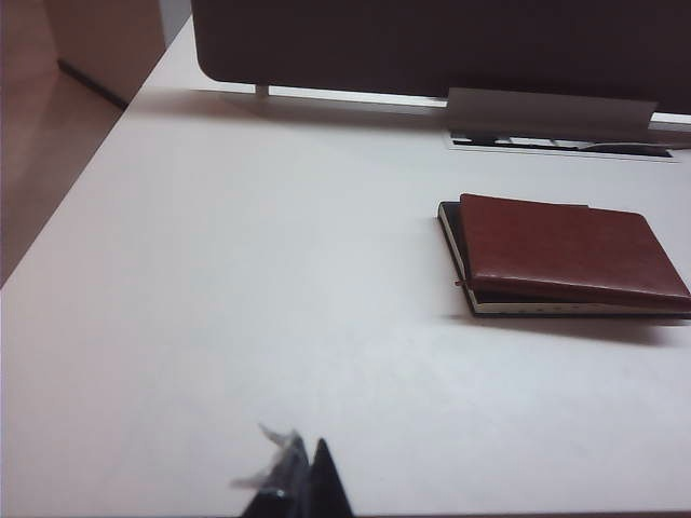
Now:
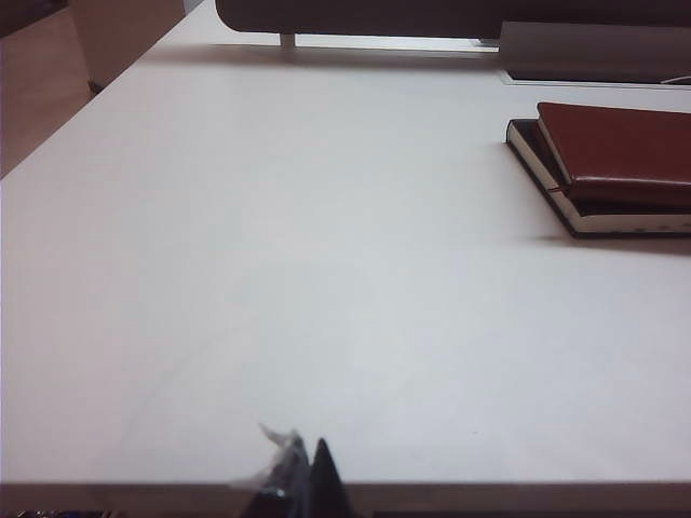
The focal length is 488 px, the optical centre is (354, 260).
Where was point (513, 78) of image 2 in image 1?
[454, 142]
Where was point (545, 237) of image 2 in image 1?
[452, 316]
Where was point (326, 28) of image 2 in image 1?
[296, 82]
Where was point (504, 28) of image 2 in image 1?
[451, 92]
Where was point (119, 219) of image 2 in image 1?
[125, 294]
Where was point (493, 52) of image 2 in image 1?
[443, 107]
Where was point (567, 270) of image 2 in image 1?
[464, 346]
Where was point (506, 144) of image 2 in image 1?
[438, 219]
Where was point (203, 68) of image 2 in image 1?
[186, 121]
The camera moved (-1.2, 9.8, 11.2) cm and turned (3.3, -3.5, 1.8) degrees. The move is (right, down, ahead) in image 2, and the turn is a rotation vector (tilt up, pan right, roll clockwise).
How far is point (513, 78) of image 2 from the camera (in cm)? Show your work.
In image 1: (454, 142)
Lens distortion: small
Without the rotation = (454, 142) rotated by (-3.3, 3.5, -1.8) degrees = (481, 166)
Parallax in y = 166 - 78 = 88 px
Pixels from centre = 166 - 260 = -94 px
Depth = (focal length * move down - pixels from centre * move ahead) / parallax = (488 * 9.8 - (-94) * 11.2) / 88 = (4782.4 - (-1052.8)) / 88 = 5835.2 / 88 = 66.3 cm
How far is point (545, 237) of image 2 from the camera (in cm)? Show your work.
In image 1: (452, 316)
Lens distortion: small
Without the rotation = (452, 316) rotated by (-3.3, 3.5, -1.8) degrees = (487, 342)
Parallax in y = 342 - 237 = 105 px
Pixels from centre = 342 - 260 = 82 px
Depth = (focal length * move down - pixels from centre * move ahead) / parallax = (488 * 9.8 - 82 * 11.2) / 105 = (4782.4 - 918.4) / 105 = 3864 / 105 = 36.8 cm
